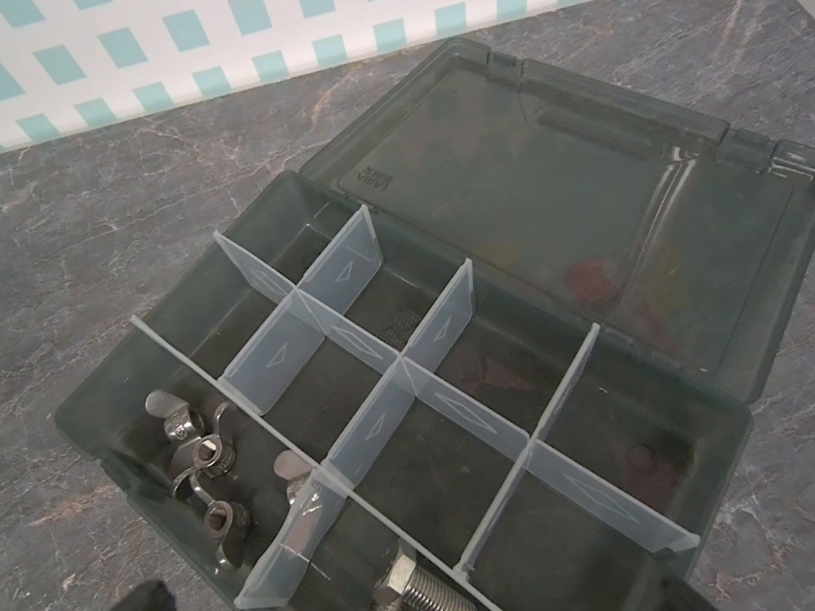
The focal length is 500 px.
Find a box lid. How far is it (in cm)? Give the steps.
Pixel: (658, 215)
Opposite edges: (403, 80), (799, 284)
Size in the image = √((799 - 403)² + (284 - 80)²) = 445 px
Real size ≈ 30.4 cm
Depth = focal length · real size / size in the image = 500 · 30.4 / 445 = 34.2 cm
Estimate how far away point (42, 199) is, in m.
0.426
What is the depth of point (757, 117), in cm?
35.7
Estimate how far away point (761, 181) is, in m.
0.325
